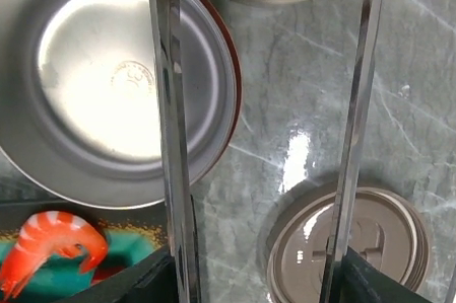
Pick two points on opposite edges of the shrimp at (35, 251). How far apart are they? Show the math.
Physical span: about 5.8 cm
Edge pixels: (2, 263), (97, 230)
Span in the image = sqrt((97 - 2)^2 + (263 - 230)^2) = 101 px
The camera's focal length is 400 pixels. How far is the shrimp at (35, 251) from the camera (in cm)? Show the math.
Distance from the camera = focal length * physical span / span in the image = 400 * 5.8 / 101 = 23.0 cm
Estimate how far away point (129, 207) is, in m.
0.188
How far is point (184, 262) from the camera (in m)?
0.130
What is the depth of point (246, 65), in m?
0.231
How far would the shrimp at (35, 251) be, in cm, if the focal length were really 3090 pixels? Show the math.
Distance from the camera = focal length * physical span / span in the image = 3090 * 5.8 / 101 = 177.4 cm
